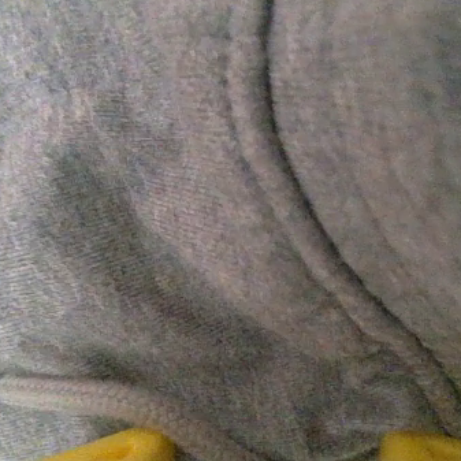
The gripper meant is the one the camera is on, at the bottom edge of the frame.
### sideways + vertical offset from gripper axis to the thick waistband at [252, 89]
Use centimeters. Round it.
left: 0, up: 6

### Tell me the along-axis distance from the gripper's tips to the thick waistband at [252, 89]. Use centimeters. Round it.
2

